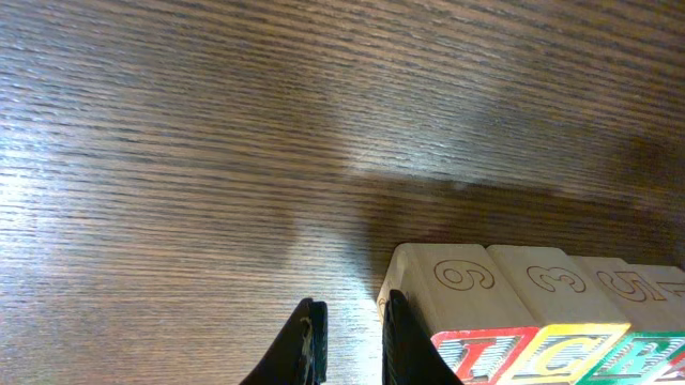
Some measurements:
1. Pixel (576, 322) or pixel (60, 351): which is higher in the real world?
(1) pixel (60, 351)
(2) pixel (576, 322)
(2) pixel (576, 322)
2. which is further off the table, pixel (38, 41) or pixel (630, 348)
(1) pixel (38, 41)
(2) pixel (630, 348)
(2) pixel (630, 348)
